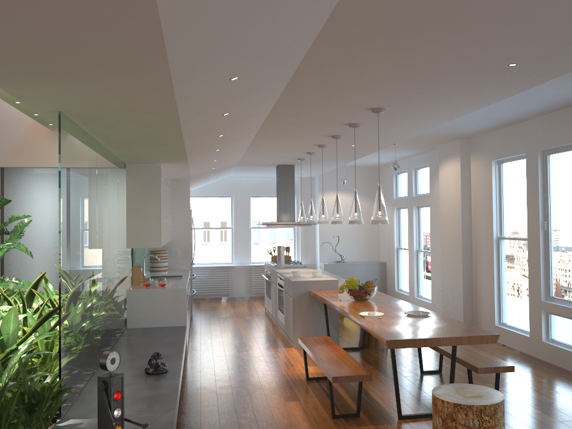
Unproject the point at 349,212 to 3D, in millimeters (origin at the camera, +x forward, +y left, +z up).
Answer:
(11361, -1328, 46)

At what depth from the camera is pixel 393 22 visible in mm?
2620

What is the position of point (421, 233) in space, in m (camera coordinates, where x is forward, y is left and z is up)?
(9.54, -2.40, -0.34)

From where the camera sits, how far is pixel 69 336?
11.7 feet

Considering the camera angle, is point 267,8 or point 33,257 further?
point 33,257

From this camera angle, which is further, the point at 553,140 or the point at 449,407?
the point at 553,140

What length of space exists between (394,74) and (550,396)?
10.6 feet

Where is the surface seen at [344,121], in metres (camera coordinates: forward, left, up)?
(5.19, -0.57, 0.90)

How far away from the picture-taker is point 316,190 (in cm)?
1148

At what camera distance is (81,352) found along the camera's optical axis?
392 cm

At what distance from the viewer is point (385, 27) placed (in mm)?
2695

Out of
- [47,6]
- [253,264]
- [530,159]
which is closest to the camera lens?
[47,6]

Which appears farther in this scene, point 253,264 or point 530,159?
point 253,264

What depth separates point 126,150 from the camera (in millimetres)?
5168

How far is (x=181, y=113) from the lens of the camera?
11.6ft

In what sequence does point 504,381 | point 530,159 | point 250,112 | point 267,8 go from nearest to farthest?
1. point 267,8
2. point 250,112
3. point 504,381
4. point 530,159

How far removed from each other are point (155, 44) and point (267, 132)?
366 cm

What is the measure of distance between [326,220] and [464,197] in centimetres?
222

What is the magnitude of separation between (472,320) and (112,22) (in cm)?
684

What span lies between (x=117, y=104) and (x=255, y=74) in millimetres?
831

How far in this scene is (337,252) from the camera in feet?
36.3

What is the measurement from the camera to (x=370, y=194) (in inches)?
450

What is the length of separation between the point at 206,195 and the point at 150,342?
6.28m
